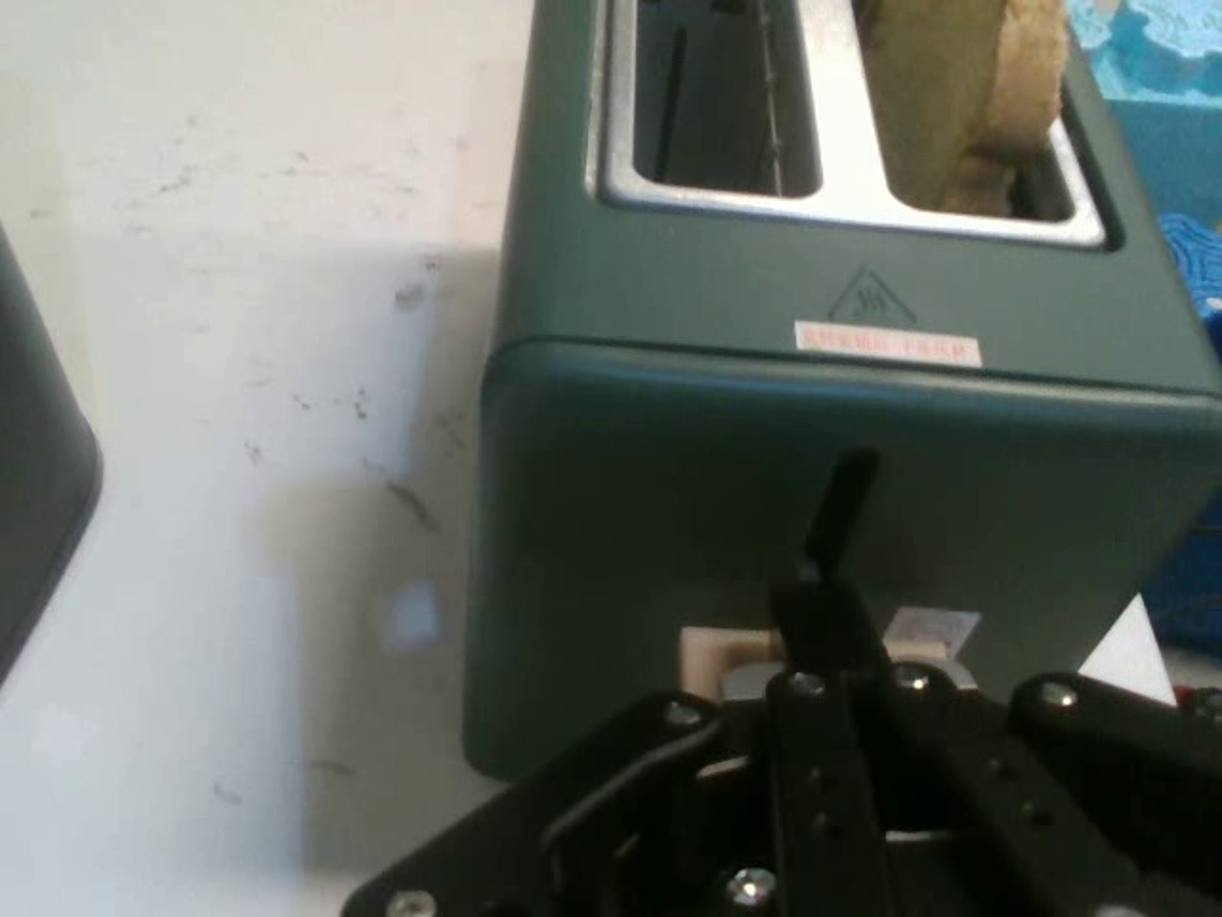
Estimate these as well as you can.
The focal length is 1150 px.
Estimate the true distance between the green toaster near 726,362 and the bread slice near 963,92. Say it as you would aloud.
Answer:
Ten centimetres
